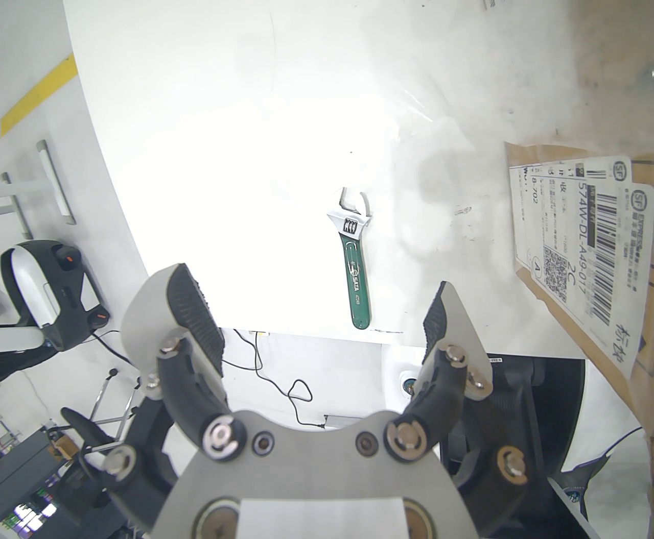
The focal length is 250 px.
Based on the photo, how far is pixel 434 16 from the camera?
162 millimetres

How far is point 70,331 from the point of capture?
141.2 centimetres

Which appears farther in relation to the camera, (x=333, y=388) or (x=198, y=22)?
(x=333, y=388)

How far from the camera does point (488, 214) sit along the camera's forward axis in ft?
0.661

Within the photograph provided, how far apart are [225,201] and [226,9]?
0.175 m

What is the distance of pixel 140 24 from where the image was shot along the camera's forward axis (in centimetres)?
22.6

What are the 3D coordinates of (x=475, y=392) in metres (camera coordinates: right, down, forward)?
(0.054, 0.041, 0.081)

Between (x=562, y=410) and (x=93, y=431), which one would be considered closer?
(x=562, y=410)

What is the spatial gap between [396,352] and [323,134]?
55.1 cm

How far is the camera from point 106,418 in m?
2.174

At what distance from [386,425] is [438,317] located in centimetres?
6.6

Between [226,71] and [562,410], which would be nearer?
[226,71]

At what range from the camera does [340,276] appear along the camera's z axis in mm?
270

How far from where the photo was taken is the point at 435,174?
8.00 inches

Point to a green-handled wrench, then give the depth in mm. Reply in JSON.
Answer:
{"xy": [353, 265], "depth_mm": 253}

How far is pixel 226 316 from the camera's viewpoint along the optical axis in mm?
353

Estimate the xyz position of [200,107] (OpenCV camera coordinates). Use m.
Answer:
(-0.122, -0.171, 0.244)

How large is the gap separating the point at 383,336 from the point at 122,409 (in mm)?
2786
